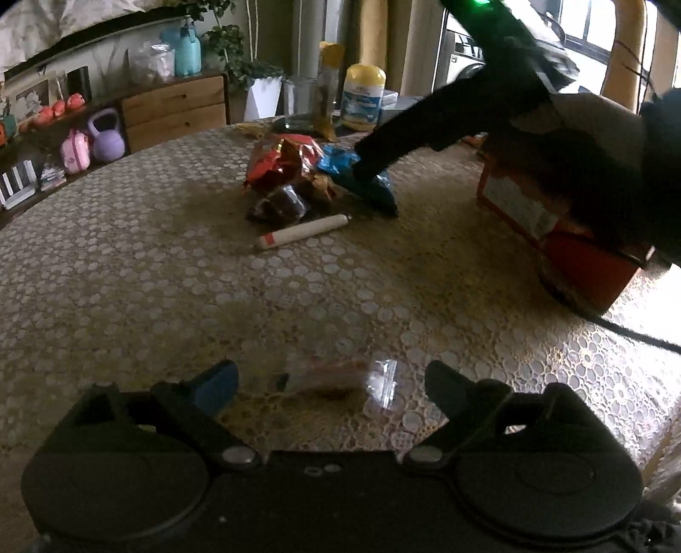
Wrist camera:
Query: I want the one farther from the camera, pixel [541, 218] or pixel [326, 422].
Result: Pixel [541, 218] is farther.
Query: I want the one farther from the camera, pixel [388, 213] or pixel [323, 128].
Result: Pixel [323, 128] is farther.
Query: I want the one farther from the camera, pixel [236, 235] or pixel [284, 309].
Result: Pixel [236, 235] is farther.
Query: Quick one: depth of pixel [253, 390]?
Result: I'd estimate 162 mm.
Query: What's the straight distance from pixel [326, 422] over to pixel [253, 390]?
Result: Around 43 mm.
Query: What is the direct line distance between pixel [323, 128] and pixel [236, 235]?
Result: About 256 mm, straight-line.
